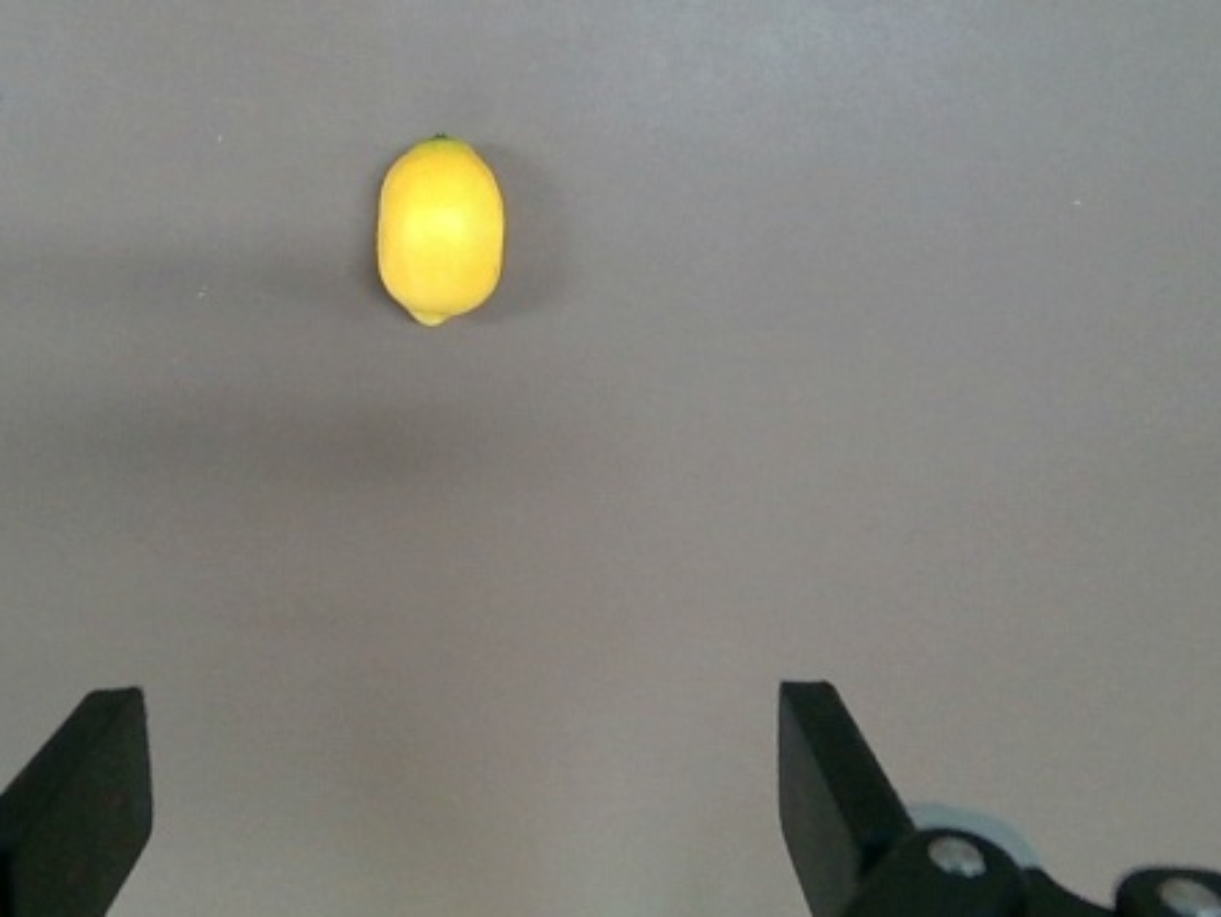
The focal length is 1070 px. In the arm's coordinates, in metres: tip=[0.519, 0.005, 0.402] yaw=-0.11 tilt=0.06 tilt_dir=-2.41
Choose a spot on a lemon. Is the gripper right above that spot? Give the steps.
Lemon: at (437, 238)
Spot straight below the gripper: (539, 300)
Offset right in the picture ≈ -0.046 m
Offset up in the picture ≈ 0.038 m
Picture right, in the arm's axes = (cos(yaw), sin(yaw)) = (cos(-0.11), sin(-0.11)) = (0.994, -0.110)
Picture up, in the arm's axes = (-sin(yaw), cos(yaw)) = (0.110, 0.994)
Move = offset right * picture right + offset up * picture up = -0.046 * (0.994, -0.110) + 0.038 * (0.110, 0.994) = (-0.042, 0.043) m
Target = tip + move = (0.519, 0.005) + (-0.042, 0.043) = (0.477, 0.048) m
Length of the move = sqrt((-0.042)^2 + 0.043^2) = 0.060 m
Lined up (within 0.02 m)? 0.060 >= 0.02, so no
